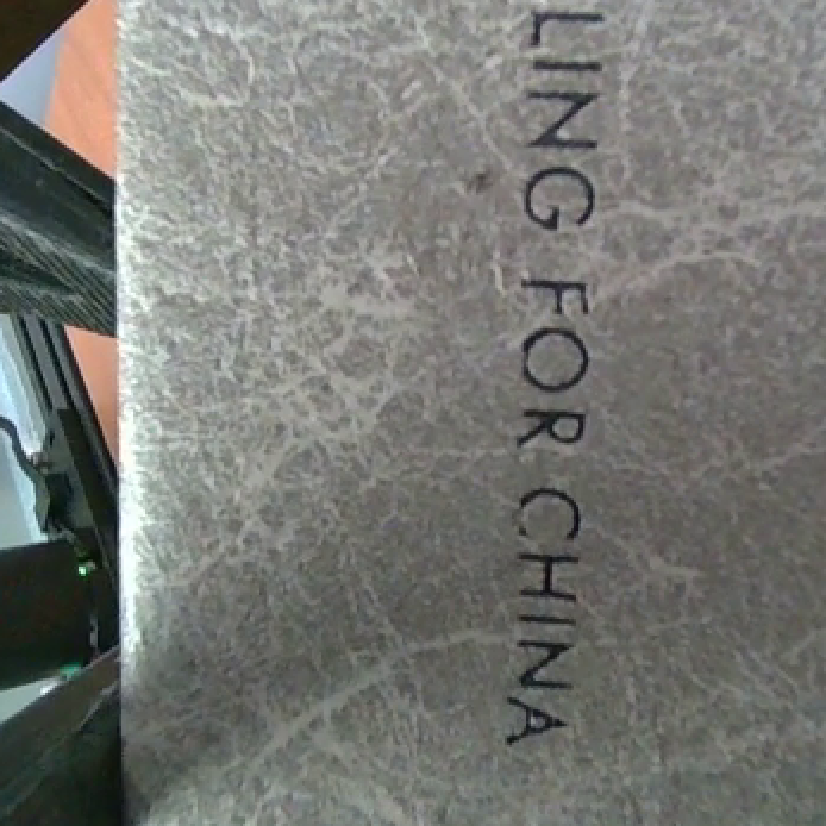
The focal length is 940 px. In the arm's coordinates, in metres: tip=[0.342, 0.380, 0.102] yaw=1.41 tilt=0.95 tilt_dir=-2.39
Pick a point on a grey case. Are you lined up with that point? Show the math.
Grey case: pixel (617, 146)
Spot straight below the gripper: (544, 650)
Offset right in the picture: about 0.034 m
Offset up in the picture: about 0.042 m
Picture right, in the arm's axes = (cos(yaw), sin(yaw)) = (cos(1.41), sin(1.41)) = (0.160, 0.987)
Picture up, in the arm's axes = (-sin(yaw), cos(yaw)) = (-0.987, 0.160)
Move = offset right * picture right + offset up * picture up = 0.034 * (0.160, 0.987) + 0.042 * (-0.987, 0.160) = (-0.036, 0.040) m
Goal = tip + move = (0.342, 0.380) + (-0.036, 0.040) = (0.306, 0.420) m
Length of the move = sqrt((-0.036)^2 + 0.040^2) = 0.054 m
Lined up (within 0.02 m)? 0.054 >= 0.02, so no
